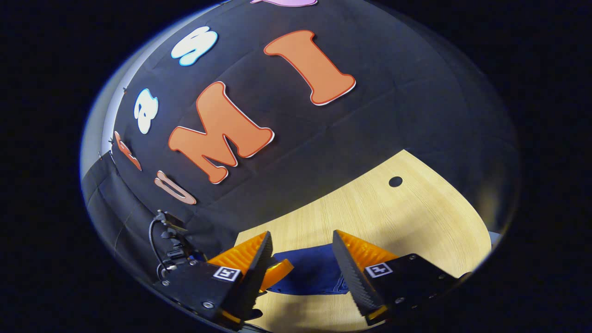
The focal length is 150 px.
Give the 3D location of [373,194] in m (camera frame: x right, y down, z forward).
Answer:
(0.287, 0.103, 0.498)

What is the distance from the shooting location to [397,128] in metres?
0.458

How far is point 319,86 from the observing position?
1.166 ft

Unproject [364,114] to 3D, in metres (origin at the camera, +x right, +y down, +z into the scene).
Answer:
(0.222, -0.208, 0.420)

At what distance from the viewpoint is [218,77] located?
304 mm

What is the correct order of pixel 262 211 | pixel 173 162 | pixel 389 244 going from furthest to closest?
pixel 262 211 → pixel 173 162 → pixel 389 244

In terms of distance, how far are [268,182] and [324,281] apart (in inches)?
17.72

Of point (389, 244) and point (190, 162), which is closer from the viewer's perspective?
point (389, 244)

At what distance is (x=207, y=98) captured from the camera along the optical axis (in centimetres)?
34.2

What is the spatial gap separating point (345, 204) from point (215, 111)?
0.597 meters

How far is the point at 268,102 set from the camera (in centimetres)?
37.8

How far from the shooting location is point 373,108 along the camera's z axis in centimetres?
40.5

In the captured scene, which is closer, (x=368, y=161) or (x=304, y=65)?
(x=304, y=65)

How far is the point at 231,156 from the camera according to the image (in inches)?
18.82

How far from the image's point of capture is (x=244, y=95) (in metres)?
0.356

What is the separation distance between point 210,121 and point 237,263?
0.463 metres

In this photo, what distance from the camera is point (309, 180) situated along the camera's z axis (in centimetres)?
59.3

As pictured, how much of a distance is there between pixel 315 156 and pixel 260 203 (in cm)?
36.3

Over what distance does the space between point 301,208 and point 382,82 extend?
704 mm

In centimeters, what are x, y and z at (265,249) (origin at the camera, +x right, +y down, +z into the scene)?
(-2.8, 8.0, 11.1)

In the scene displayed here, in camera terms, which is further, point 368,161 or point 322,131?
point 368,161

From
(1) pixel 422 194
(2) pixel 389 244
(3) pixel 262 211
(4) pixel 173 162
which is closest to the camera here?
(2) pixel 389 244

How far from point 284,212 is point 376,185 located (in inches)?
18.28
